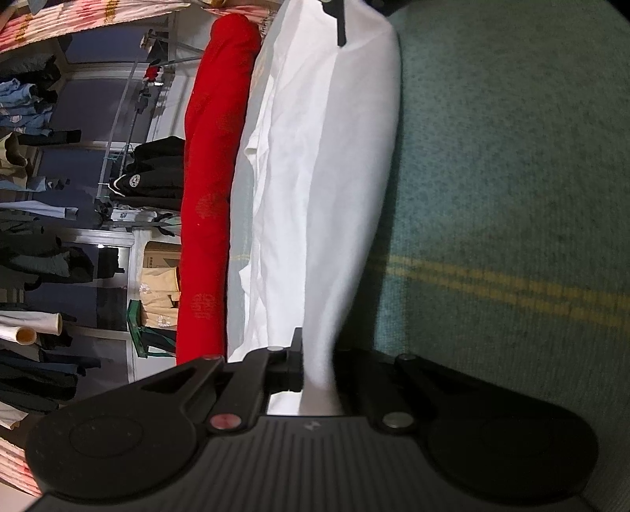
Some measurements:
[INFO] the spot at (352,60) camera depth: 0.10 meters
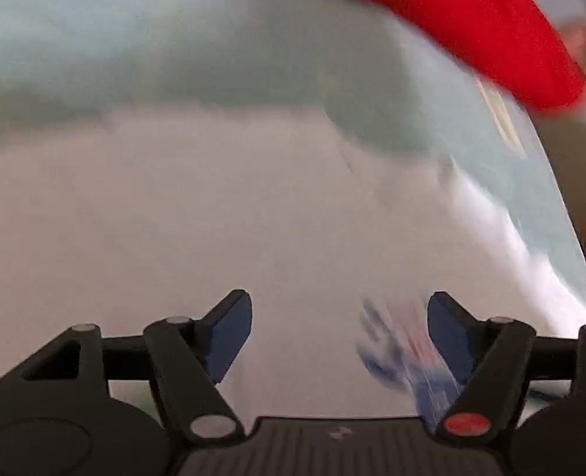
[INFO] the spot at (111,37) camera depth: 0.25 meters
